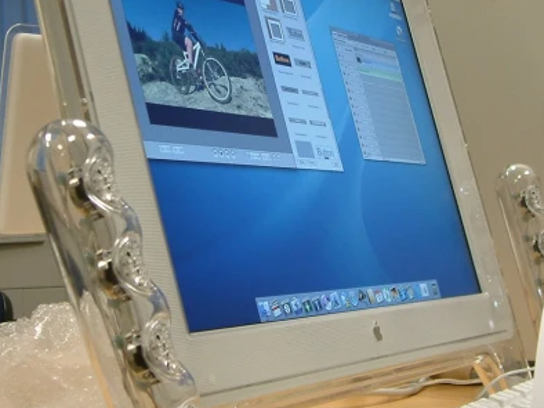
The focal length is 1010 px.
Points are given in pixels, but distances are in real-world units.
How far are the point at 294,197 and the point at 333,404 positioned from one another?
1.67ft

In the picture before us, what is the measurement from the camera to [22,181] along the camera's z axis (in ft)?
4.36

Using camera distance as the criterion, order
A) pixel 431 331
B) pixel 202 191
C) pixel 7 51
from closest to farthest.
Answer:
pixel 202 191 < pixel 431 331 < pixel 7 51

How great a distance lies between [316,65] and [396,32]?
0.69 ft

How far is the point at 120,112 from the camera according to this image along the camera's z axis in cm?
65

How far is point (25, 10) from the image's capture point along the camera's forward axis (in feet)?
12.1

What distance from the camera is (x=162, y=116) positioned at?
2.27 ft

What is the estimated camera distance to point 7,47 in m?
1.31

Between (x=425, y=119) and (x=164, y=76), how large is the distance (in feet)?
1.41

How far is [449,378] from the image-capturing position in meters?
1.39

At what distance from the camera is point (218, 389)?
0.65 metres

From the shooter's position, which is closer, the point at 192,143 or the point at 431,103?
the point at 192,143

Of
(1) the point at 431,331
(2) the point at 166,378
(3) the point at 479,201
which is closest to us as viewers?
(2) the point at 166,378

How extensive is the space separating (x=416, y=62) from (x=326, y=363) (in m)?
0.43

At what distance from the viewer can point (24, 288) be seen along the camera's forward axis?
9.91 feet

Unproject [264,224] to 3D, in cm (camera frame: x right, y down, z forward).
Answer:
(-1, 2, 76)

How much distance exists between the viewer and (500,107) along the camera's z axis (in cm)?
136

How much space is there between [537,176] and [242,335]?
724 millimetres

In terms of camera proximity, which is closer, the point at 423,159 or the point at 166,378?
the point at 166,378

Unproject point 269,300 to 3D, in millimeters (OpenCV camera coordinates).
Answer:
(-2, 71, 740)

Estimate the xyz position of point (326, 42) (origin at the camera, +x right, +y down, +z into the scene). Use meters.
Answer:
(0.05, -0.14, 0.91)

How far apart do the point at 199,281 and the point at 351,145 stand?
10.6 inches
